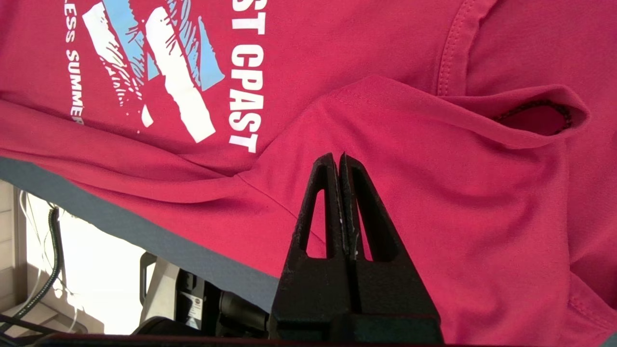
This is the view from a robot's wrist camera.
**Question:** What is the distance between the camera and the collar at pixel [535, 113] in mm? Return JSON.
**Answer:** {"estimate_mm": 150}

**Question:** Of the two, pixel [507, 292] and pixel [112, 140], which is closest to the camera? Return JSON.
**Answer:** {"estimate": "pixel [507, 292]"}

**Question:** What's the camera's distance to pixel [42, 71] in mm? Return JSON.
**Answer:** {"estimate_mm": 277}

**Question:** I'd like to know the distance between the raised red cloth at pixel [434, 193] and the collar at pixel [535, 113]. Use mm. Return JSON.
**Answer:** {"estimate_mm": 63}

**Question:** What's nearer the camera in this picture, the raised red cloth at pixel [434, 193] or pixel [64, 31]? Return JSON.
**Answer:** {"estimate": "raised red cloth at pixel [434, 193]"}

